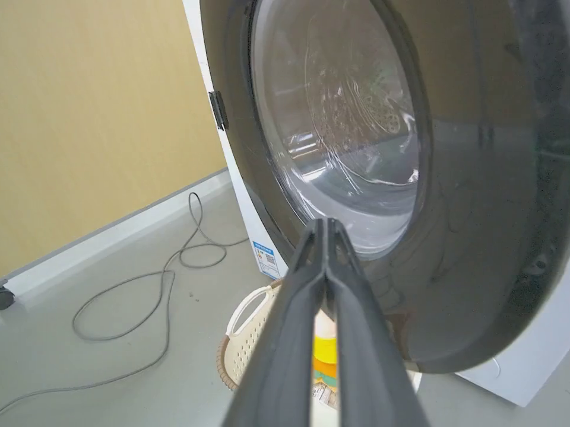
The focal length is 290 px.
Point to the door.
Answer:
[476, 208]

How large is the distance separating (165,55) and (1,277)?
32.14 inches

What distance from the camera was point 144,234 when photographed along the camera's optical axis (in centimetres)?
111.2

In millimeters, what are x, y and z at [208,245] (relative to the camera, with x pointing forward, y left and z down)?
(988, 245, 106)

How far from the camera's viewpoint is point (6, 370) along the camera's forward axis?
710 millimetres

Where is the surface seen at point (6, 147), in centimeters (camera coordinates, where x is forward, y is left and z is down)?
(79.7, 71.3, -16.8)

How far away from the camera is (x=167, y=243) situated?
1.036m

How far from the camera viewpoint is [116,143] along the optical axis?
38.39 inches

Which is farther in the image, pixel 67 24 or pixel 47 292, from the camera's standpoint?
pixel 47 292

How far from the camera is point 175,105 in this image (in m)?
1.061

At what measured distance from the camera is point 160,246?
3.384 feet

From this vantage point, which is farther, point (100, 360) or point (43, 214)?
point (43, 214)

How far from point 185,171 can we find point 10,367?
0.741 meters

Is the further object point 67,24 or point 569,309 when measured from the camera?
point 67,24

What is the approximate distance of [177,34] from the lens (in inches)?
38.81

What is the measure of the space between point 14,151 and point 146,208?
395 millimetres

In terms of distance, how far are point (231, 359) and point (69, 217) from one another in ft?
2.508

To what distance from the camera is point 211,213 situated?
1157 millimetres
